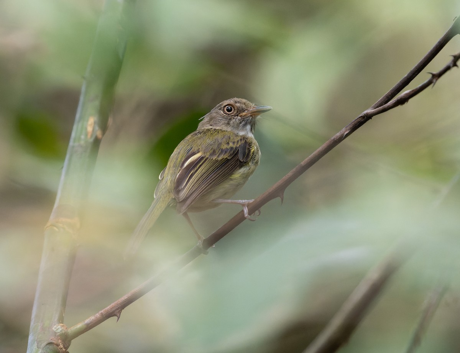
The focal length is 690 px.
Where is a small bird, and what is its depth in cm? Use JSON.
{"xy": [207, 165], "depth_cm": 30.0}
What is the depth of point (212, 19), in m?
0.260
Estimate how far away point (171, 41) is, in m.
0.267
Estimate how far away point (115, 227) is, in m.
0.267
